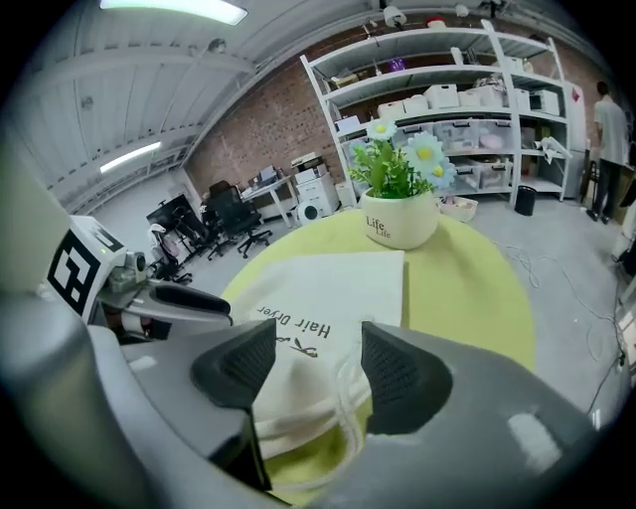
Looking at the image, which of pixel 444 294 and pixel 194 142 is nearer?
pixel 444 294

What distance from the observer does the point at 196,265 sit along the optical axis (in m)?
2.774

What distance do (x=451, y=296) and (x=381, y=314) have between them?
0.269 ft

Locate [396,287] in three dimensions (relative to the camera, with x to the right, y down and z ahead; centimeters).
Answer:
(8.5, 4.1, 15.1)

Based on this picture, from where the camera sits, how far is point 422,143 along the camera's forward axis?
0.097 meters

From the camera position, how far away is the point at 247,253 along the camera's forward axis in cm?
222.4

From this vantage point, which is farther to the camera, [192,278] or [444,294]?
[192,278]

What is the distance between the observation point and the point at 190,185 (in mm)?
3492

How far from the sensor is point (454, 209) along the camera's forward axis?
3.630ft

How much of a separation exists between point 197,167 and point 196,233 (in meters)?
2.263

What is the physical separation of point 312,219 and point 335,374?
1.849m

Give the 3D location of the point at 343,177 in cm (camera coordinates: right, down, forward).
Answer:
(38.5, -111.0, 217.1)

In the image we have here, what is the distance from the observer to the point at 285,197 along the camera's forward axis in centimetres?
272.8

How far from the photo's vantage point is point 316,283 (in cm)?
20.4

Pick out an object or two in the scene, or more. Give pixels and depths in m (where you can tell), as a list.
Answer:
- bag (328,282): 0.197 m
- desk (466,289)
- plant (398,215): 0.187 m

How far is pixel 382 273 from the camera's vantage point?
0.173 meters

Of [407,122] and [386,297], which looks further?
[407,122]

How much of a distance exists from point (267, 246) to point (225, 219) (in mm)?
791
